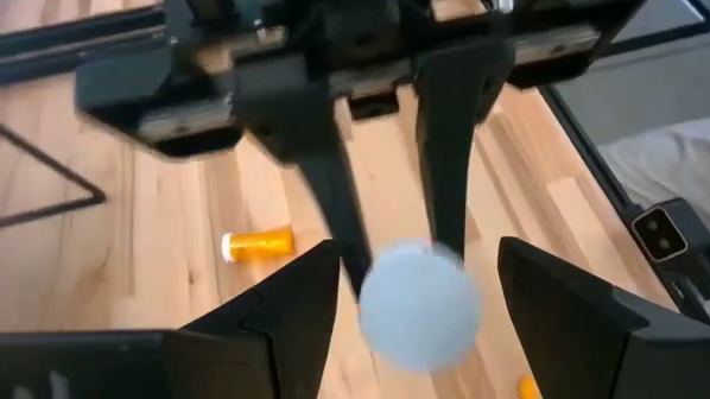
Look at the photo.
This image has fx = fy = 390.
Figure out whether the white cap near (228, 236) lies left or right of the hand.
left
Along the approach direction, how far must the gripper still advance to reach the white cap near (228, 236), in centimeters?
22
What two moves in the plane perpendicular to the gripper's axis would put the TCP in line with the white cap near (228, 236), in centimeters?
16 left / 11 down
